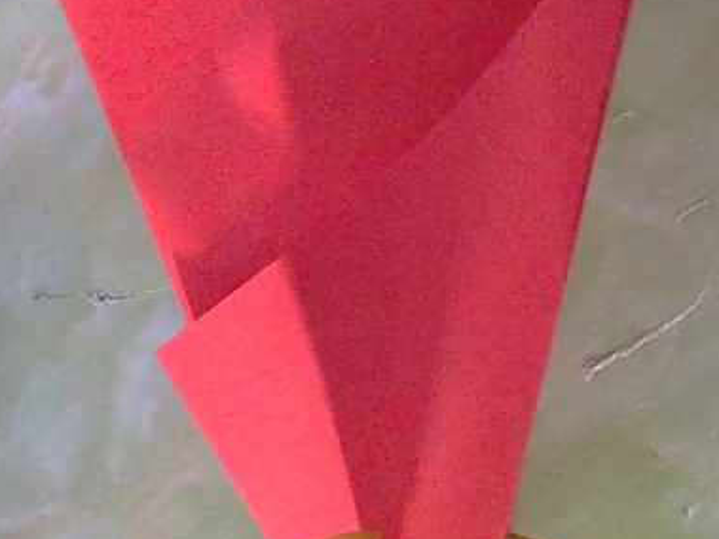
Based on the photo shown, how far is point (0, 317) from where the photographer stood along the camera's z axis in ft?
0.45

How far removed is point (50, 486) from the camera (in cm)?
13.1

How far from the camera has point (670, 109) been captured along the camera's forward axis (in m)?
0.10

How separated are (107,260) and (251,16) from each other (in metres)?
0.05

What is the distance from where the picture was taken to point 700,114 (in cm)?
10.3

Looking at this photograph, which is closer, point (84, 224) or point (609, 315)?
point (609, 315)

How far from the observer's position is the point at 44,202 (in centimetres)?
13.5

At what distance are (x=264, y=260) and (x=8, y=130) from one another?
2.20 inches

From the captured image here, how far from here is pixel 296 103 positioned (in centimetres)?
12.0

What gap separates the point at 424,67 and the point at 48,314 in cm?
7.7

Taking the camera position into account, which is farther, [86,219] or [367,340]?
[86,219]

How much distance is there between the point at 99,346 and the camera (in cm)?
13.0

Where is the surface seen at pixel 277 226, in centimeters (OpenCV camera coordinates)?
(-1.3, -0.7, 12.0)

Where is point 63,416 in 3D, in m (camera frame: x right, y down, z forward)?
(-0.051, 0.025, 0.131)

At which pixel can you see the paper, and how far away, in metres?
(378, 120), 0.116 metres

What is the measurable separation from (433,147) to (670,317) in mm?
42

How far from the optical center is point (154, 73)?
12.9 centimetres
